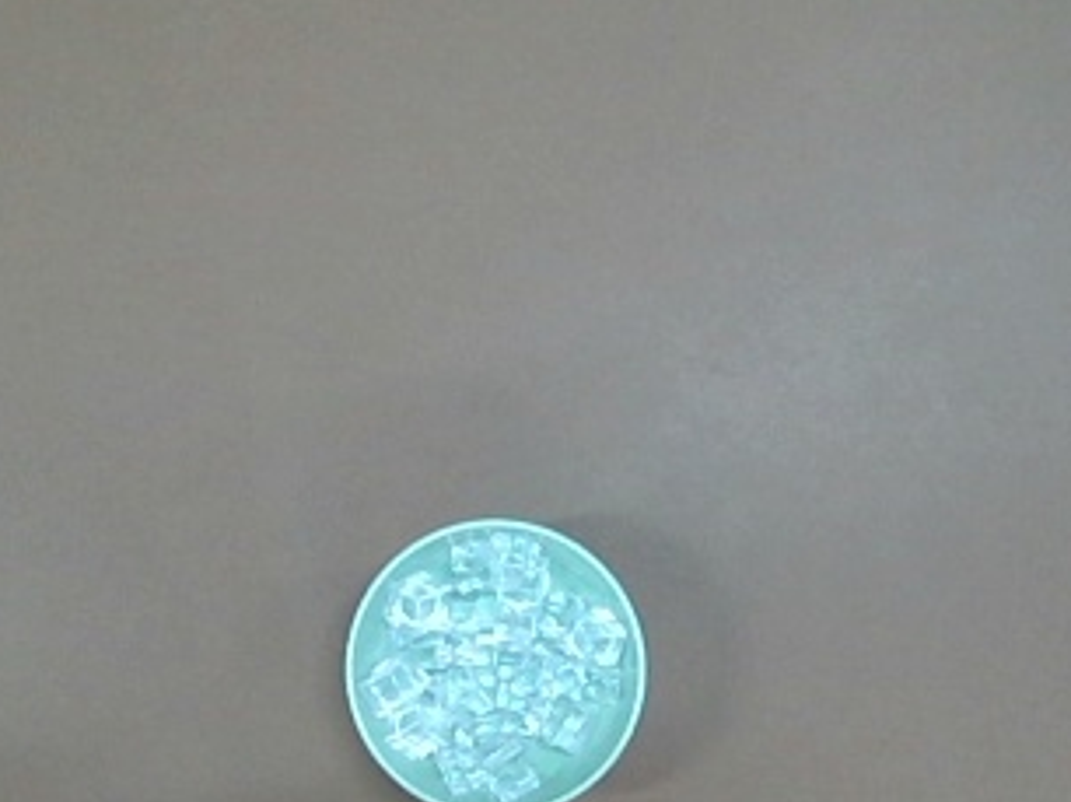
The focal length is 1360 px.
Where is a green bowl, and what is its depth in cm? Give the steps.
Location: (565, 775)
Opposite edges: (348, 668), (645, 668)
Span in pixels = 645 - 348 = 297 px
Real span: about 13.5 cm
Distance = focal length * real span / span in pixels = 1360 * 13.5 / 297 = 61.8 cm
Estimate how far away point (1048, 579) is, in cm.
65.1
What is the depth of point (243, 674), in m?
0.661
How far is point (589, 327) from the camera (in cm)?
65.2
